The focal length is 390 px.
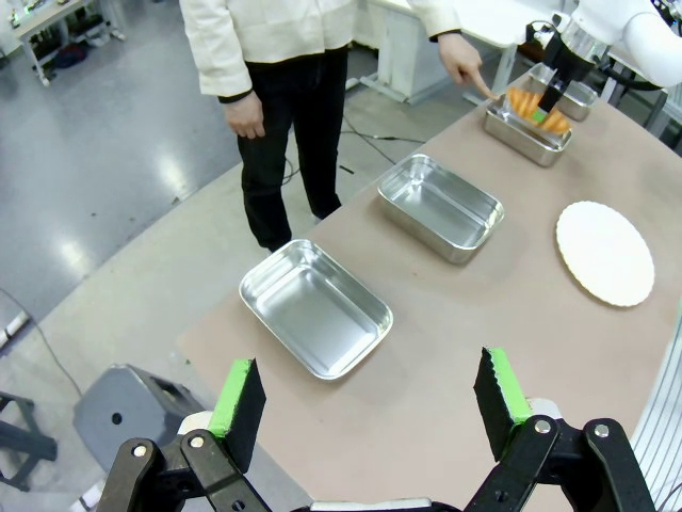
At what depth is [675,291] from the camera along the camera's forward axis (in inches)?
21.40

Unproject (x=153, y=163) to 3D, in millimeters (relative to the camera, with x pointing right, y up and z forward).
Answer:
(-1078, 565, 2007)

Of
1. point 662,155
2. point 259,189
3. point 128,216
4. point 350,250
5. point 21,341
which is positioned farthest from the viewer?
point 128,216

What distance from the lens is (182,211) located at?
1.81 metres

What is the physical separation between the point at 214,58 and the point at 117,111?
7.421 ft

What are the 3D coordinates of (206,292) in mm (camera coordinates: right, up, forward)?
(-572, -132, 1573)

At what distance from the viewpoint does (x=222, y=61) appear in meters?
0.67

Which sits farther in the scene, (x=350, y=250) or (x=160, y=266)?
(x=160, y=266)

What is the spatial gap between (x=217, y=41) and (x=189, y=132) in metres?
1.67

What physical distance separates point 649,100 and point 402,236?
3510 millimetres

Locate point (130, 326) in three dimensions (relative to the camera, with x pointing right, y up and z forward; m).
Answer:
(-0.905, -0.281, 1.482)

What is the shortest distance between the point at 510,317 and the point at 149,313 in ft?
4.81

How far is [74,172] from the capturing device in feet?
6.58

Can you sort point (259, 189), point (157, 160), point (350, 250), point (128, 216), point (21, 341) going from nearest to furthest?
1. point (350, 250)
2. point (259, 189)
3. point (21, 341)
4. point (128, 216)
5. point (157, 160)

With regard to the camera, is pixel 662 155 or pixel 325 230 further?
pixel 662 155

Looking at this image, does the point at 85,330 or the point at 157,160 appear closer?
the point at 85,330

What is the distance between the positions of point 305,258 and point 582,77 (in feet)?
1.92

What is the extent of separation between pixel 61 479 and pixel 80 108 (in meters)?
2.65

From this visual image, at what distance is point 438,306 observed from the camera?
536mm

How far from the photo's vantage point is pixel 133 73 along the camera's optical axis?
2640 millimetres

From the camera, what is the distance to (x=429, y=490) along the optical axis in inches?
15.89

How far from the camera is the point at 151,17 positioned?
3.38 m

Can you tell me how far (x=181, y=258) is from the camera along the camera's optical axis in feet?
5.45
